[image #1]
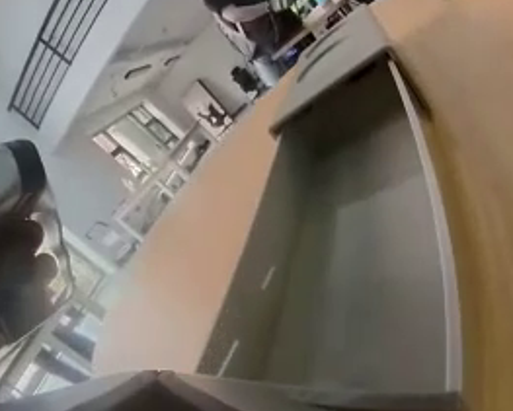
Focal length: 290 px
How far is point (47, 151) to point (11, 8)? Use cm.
289

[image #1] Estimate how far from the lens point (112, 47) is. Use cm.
405

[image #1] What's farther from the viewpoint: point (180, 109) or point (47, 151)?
point (180, 109)

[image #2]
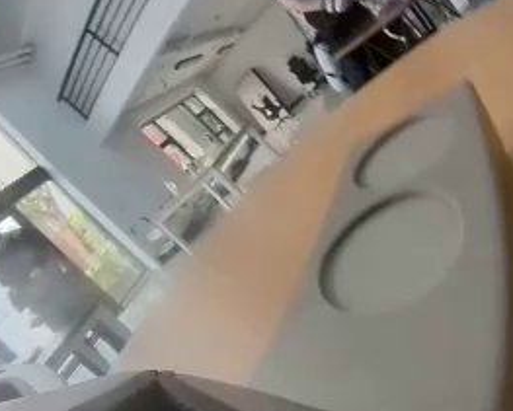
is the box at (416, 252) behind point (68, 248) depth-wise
No

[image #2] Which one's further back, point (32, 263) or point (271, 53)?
point (271, 53)

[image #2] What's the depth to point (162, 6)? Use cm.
384

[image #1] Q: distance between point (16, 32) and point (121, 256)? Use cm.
475

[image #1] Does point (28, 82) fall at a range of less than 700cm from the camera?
Yes

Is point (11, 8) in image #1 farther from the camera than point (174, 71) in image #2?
No

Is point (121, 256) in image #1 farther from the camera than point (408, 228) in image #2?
Yes

